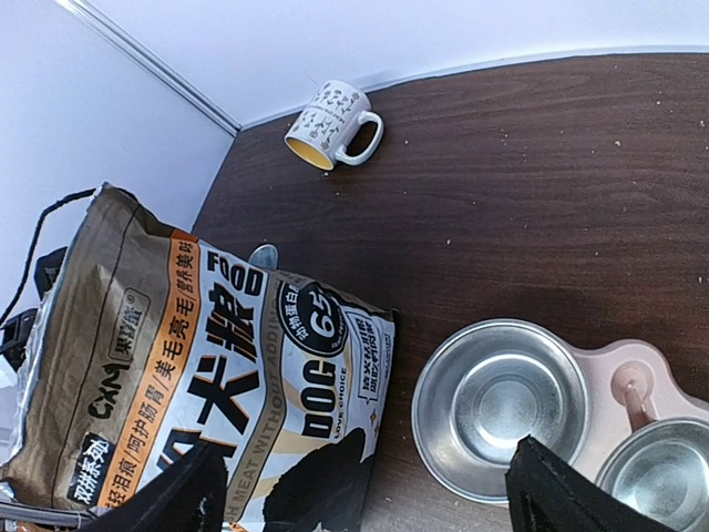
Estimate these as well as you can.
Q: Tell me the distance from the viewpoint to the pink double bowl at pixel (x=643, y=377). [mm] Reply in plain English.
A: The range from the camera to the pink double bowl at pixel (x=643, y=377) is 207 mm.
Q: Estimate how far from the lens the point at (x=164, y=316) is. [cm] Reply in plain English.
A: The distance between the lens and the point at (x=164, y=316) is 17.4 cm.
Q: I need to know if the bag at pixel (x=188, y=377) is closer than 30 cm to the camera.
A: Yes
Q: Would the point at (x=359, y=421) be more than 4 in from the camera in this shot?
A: Yes
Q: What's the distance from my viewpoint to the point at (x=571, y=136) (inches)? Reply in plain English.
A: In camera coordinates, the point at (x=571, y=136) has a depth of 14.4 in.
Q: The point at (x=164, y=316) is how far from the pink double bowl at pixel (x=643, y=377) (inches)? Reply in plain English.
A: From the pink double bowl at pixel (x=643, y=377) to the point at (x=164, y=316) it is 12.1 in.
